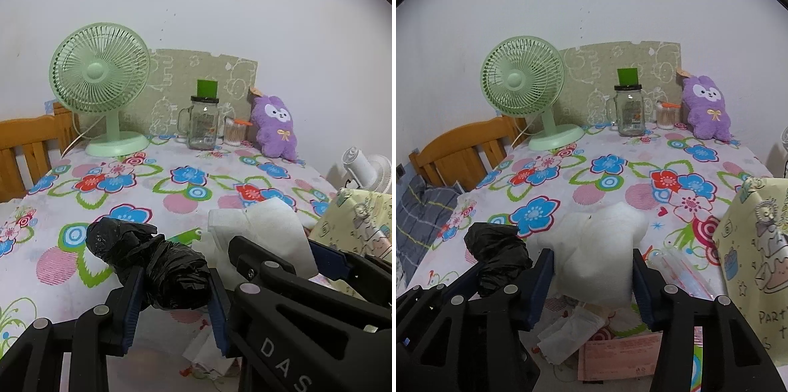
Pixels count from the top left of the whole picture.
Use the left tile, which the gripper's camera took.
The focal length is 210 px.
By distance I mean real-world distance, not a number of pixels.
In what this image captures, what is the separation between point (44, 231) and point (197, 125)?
0.410 m

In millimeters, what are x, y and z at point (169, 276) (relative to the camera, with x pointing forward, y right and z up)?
(96, -12, -40)

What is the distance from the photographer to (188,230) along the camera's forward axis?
0.264m

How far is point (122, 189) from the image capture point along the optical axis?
334 mm

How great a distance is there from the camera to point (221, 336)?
6.2 centimetres

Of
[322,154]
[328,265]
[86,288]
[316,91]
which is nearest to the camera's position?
[328,265]

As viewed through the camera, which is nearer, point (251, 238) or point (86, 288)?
point (251, 238)

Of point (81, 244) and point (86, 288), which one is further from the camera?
point (81, 244)

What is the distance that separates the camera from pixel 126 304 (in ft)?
0.238

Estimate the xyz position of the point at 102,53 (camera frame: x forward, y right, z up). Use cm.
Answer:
(29.5, -16.6, 28.1)

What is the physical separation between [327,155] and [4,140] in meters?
1.267

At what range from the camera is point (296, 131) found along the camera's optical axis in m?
0.679

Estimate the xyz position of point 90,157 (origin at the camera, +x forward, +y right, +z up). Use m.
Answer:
(0.447, -0.252, 0.098)

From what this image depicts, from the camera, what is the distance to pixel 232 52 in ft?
1.697

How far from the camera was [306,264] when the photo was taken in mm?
115

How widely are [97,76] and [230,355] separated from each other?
43.8cm

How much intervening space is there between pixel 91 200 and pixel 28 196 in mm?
150

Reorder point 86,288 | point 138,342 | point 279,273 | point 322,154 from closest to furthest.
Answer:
point 279,273, point 138,342, point 86,288, point 322,154

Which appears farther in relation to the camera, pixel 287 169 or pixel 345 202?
pixel 287 169

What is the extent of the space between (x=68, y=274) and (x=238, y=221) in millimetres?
183

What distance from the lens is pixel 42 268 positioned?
0.176 meters

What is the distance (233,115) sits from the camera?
2.067 feet

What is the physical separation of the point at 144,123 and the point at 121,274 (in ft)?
1.884
